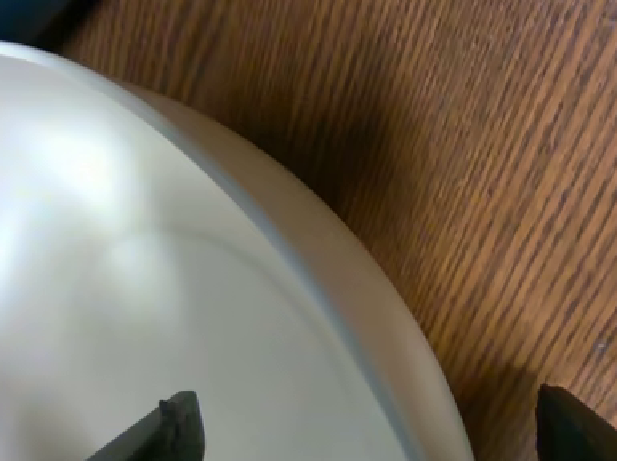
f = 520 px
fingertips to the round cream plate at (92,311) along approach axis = 6.3 centimetres.
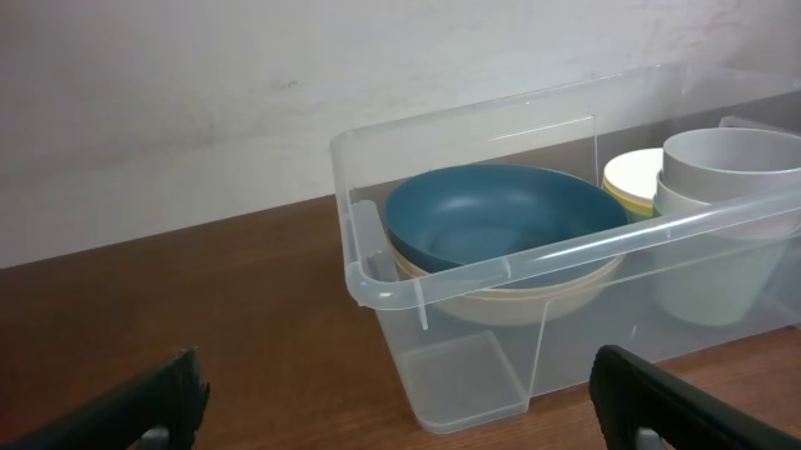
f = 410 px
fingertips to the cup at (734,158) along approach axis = 19.8 centimetres.
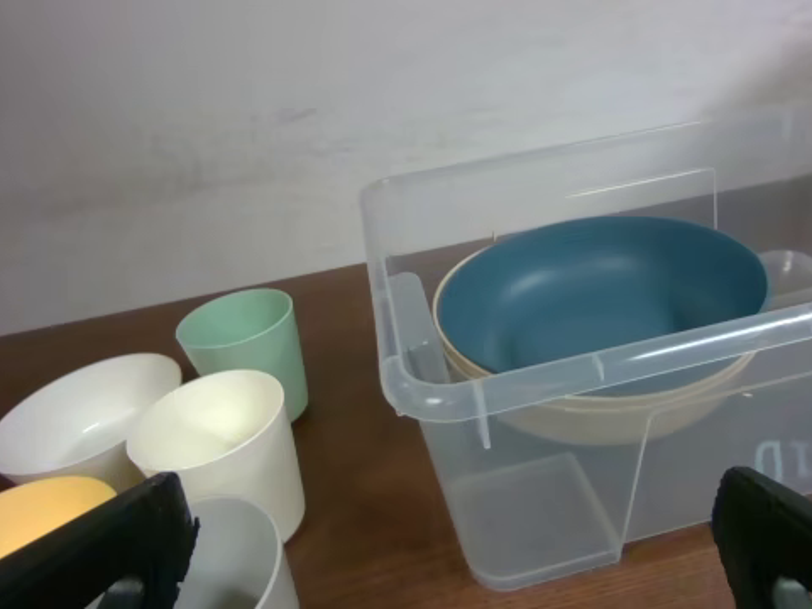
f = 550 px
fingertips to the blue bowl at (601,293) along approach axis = 31.7 centimetres.
